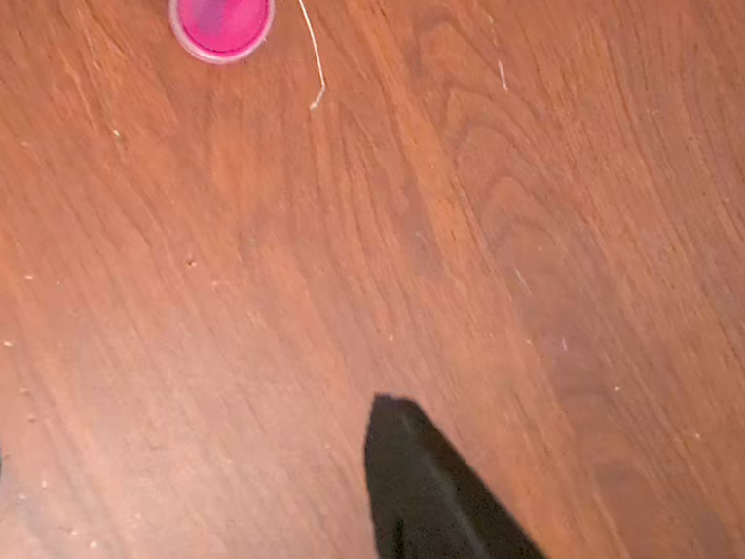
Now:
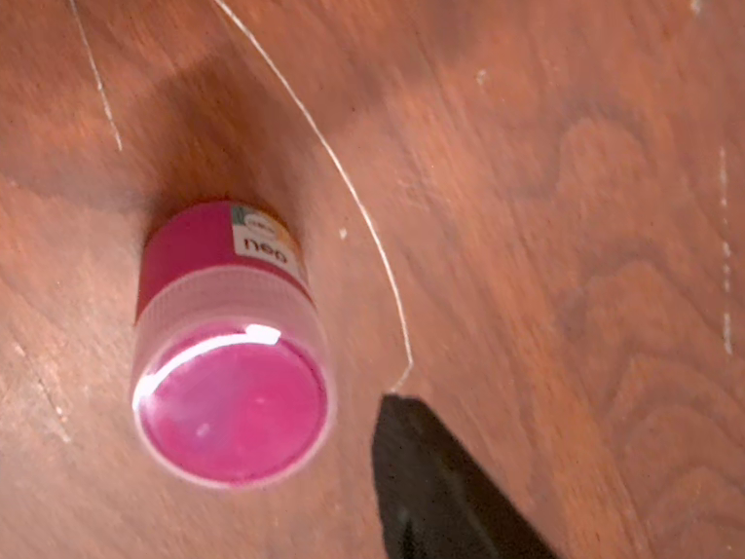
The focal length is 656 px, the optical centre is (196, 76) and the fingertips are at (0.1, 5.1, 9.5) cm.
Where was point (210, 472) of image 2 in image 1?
[211, 47]
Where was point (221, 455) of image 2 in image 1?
[217, 29]
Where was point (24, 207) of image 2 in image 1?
out of view
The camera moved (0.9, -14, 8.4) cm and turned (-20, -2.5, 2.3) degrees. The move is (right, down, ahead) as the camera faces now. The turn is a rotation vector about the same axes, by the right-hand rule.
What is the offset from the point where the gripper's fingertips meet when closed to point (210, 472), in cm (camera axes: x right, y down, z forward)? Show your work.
In image 1: (211, 47)
Lens distortion: small
Without the rotation = (211, 47) rotated by (20, 2.5, -2.3) degrees = (236, -198)
Parallax in y = -198 - 472 = -670 px
Pixels from centre = -198 - 76 = -274 px
Depth = (focal length * move down - pixels from centre * move ahead) / parallax = (656 * (-14) - (-274) * 8.4) / (-670) = (-9184 - (-2301.6)) / (-670) = -6882.4 / (-670) = 10.3 cm
Right of the camera: about 0.2 cm
Down from the camera: about 5.8 cm
From the fingertips = (right, down, depth) - fingertips = (0.2, 5.8, 10.3) - (0.1, 5.1, 9.5) = (0.1, 0.7, 0.8) cm
Would the fingertips close on that exact spot? maybe
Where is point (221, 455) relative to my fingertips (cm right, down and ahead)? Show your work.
In image 1: (217, 29)
Lens distortion: small
Without the rotation = (217, 29) rotated by (20, 2.5, -2.3) degrees = (242, -219)
Parallax in y = -219 - 455 = -674 px
Pixels from centre = -219 - 76 = -295 px
Depth = (focal length * move down - pixels from centre * move ahead) / parallax = (656 * (-14) - (-295) * 8.4) / (-674) = (-9184 - (-2478)) / (-674) = -6706 / (-674) = 9.9 cm
Right of the camera: about 0.4 cm
Down from the camera: about 5.4 cm
From the fingertips = (right, down, depth) - fingertips = (0.4, 5.4, 9.9) - (0.1, 5.1, 9.5) = (0.3, 0.3, 0.4) cm
Would the fingertips close on that exact spot? yes
